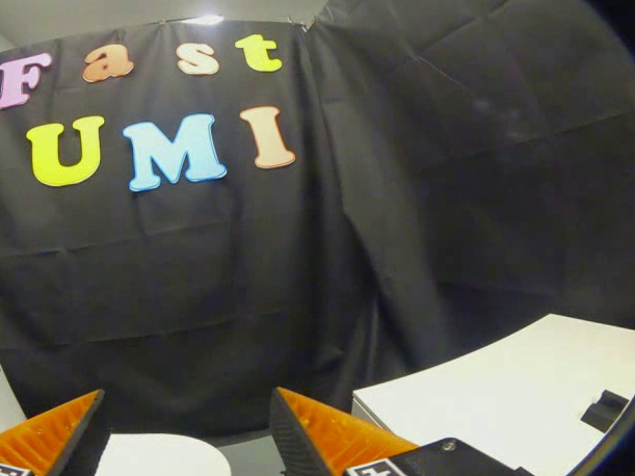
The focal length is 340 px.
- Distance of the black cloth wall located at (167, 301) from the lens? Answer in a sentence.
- The camera is 101.1 cm from the black cloth wall located at (167, 301).
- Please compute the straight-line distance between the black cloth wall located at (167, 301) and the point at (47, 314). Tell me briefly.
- Straight line: 43.7 cm.
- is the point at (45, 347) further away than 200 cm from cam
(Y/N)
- N
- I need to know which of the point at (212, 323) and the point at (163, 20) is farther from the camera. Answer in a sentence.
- It's the point at (163, 20).
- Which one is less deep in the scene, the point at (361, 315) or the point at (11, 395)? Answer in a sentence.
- The point at (11, 395) sits closer.
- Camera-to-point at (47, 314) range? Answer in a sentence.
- It's roughly 84.3 cm from the lens.
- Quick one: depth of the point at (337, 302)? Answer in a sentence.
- I'd say 121.4 cm.
